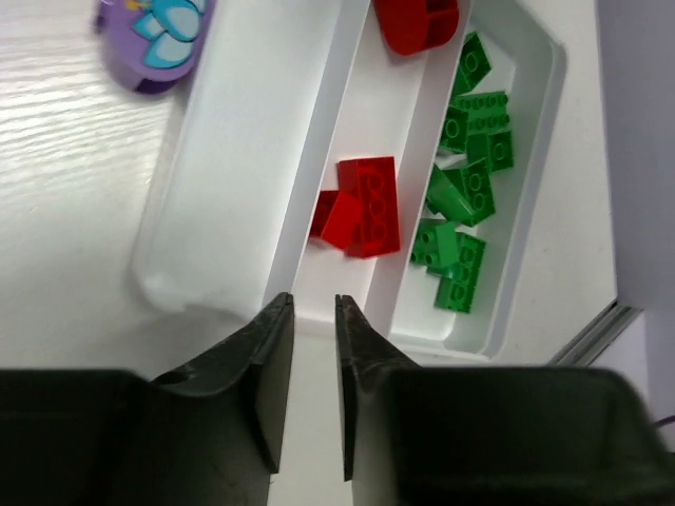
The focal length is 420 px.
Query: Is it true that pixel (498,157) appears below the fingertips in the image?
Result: No.
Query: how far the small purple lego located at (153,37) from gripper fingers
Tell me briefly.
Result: Around 13.9 cm, I'd say.
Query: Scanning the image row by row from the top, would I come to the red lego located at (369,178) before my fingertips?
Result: Yes.
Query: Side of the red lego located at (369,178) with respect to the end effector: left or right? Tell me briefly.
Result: From what I can see, right.
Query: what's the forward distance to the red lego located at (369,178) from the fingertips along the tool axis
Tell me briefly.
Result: Estimated 12.6 cm.
